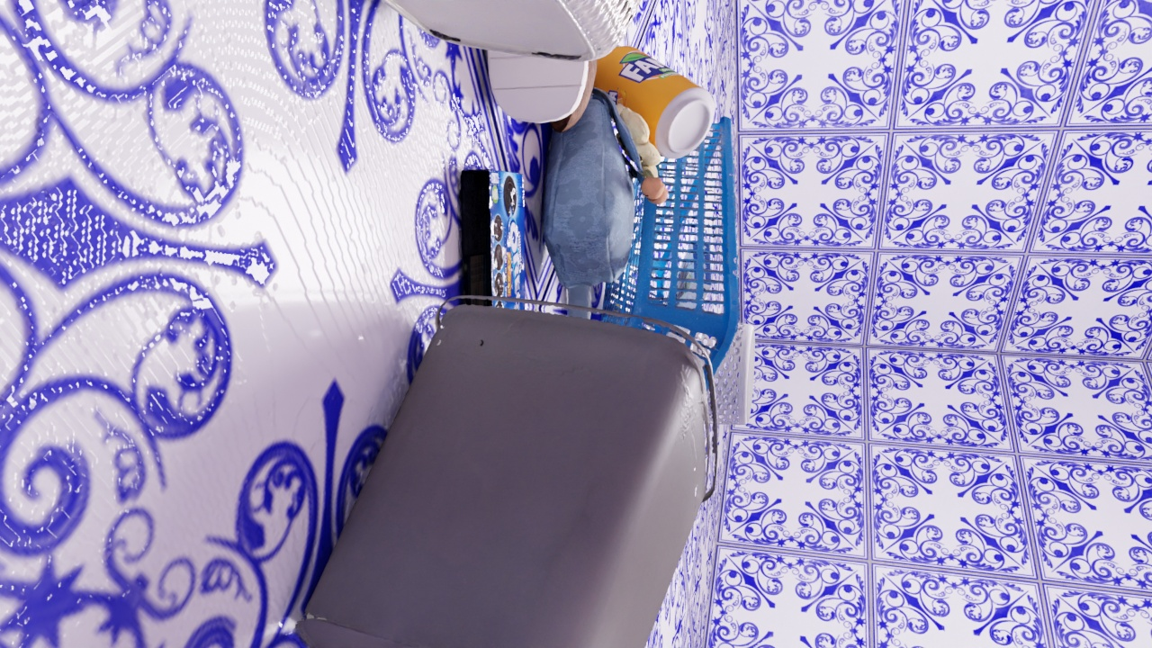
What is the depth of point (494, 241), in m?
0.633
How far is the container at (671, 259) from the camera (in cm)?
91.2
